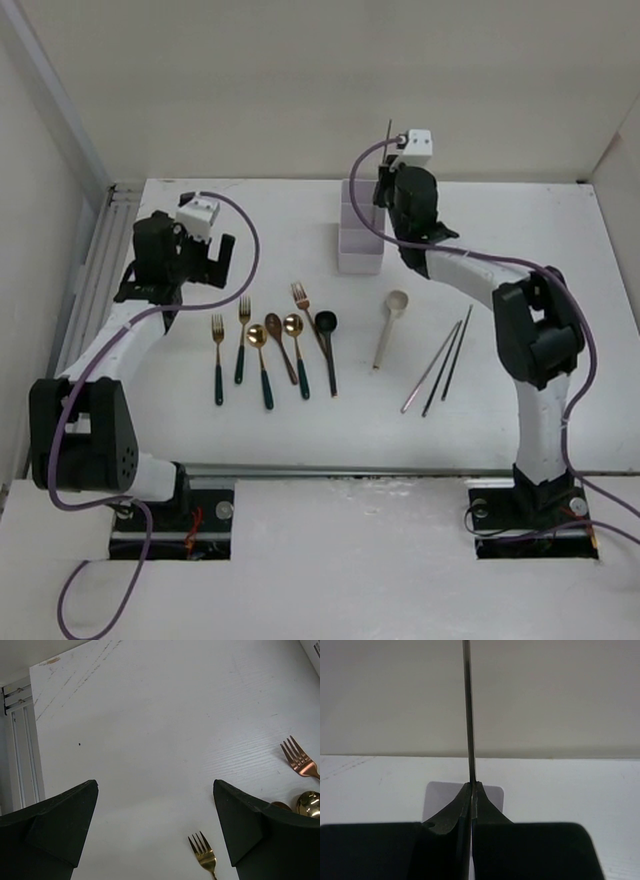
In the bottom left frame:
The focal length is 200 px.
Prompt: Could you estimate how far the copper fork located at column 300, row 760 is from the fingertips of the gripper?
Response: I estimate 231 mm.

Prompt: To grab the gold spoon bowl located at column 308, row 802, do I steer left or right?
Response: That's right.

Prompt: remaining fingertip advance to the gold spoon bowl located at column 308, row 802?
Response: 33 mm along the approach axis.

